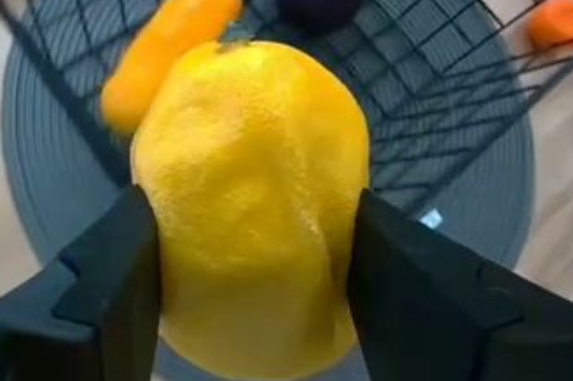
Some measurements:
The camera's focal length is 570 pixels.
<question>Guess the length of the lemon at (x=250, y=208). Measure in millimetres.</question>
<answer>~59 mm</answer>
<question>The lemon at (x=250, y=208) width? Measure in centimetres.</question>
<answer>~3.4 cm</answer>
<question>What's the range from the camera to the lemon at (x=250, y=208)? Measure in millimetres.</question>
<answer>~90 mm</answer>
